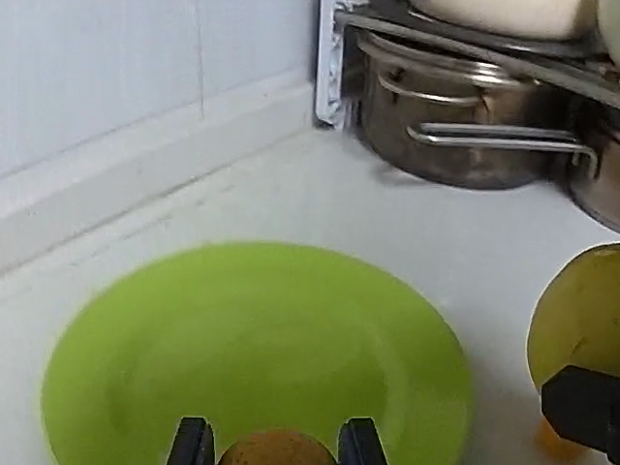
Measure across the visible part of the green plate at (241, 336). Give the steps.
True span ≈ 22.7 cm
Edge pixels: (41, 389), (463, 355)
Span in pixels = √((463 − 41)² + (389 − 355)²) = 423 px
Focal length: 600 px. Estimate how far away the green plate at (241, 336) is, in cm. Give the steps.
Distance = focal length × true span ÷ span in pixels = 600 × 22.7 ÷ 423 = 32.2 cm
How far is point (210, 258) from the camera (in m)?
0.383
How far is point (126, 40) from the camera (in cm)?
40.6
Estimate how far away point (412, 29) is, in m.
0.447
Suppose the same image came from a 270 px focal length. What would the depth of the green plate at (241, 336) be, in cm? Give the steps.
Distance = focal length × true span ÷ span in pixels = 270 × 22.7 ÷ 423 = 14.5 cm
